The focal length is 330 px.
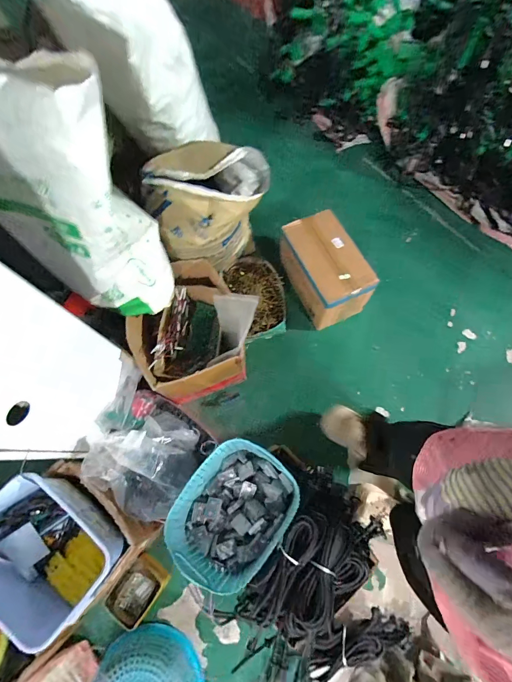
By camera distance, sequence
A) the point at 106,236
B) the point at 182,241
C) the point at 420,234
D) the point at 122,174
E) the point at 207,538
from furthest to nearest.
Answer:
the point at 420,234 > the point at 122,174 > the point at 182,241 > the point at 207,538 > the point at 106,236

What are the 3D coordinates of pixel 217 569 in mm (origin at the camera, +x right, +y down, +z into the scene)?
(-87, 511, 726)

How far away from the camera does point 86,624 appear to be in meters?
0.96

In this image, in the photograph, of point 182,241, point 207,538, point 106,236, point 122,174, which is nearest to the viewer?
point 106,236

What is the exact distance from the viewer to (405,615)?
92.8 centimetres

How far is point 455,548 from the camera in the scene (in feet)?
0.83

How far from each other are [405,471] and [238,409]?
1.819 feet

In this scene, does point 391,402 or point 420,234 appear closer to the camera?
point 391,402

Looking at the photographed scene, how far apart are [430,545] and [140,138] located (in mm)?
1240

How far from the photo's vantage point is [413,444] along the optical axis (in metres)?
0.95

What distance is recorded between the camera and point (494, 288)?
1.31m

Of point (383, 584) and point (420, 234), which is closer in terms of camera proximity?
point (383, 584)

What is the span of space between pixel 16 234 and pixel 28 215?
131 millimetres

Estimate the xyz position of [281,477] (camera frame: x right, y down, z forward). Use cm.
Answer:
(6.1, 32.7, 77.7)

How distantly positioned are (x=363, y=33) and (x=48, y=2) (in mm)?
1153

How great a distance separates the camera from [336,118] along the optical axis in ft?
4.91

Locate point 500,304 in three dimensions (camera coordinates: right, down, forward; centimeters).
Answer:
(96.5, -14.4, 128.7)

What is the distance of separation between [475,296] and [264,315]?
856mm

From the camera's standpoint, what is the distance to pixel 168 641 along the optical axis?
922 millimetres

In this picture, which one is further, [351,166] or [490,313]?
[351,166]

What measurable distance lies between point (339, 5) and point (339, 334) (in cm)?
131.3

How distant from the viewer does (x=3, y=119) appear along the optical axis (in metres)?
0.51

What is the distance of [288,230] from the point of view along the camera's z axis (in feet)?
3.78
